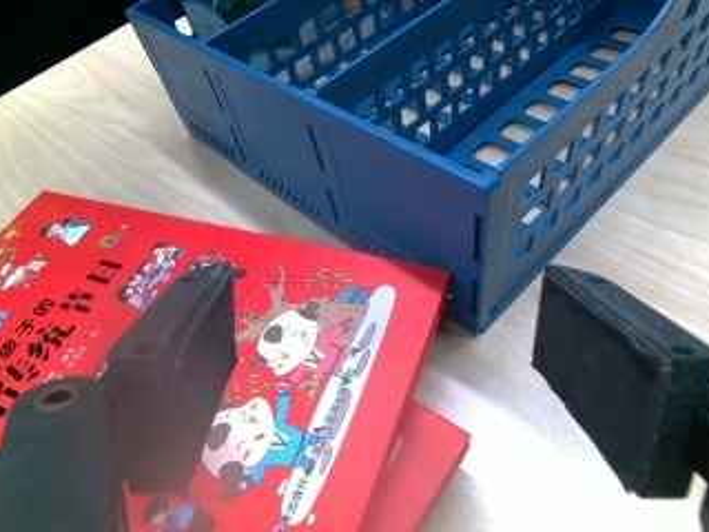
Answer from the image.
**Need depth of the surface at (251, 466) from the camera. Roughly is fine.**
around 6 inches

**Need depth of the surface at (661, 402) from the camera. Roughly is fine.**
around 3 inches

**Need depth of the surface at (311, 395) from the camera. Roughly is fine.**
around 7 inches

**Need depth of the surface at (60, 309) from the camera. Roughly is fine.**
around 8 inches

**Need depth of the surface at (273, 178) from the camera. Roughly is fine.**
around 10 inches

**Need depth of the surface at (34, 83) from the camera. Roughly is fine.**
around 17 inches

